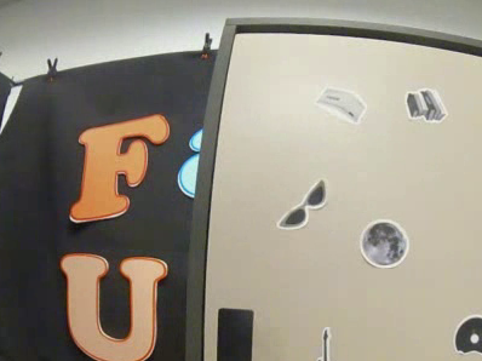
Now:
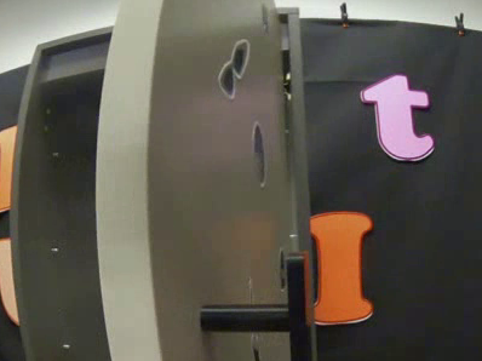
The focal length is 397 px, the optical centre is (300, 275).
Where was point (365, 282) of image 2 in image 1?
out of view
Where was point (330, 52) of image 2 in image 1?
hidden
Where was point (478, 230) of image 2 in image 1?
out of view
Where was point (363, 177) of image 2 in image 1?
out of view
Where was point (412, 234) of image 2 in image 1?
out of view
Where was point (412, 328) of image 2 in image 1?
out of view
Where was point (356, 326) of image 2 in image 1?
out of view
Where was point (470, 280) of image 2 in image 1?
out of view
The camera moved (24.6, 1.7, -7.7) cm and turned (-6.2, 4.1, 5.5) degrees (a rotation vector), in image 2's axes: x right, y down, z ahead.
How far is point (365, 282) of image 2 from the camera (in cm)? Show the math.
Same point in image 1: out of view, so can't triangulate
Depth ≈ 103.6 cm
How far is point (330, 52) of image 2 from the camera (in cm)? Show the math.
Same point in image 1: hidden, so can't triangulate
Depth ≈ 98.6 cm
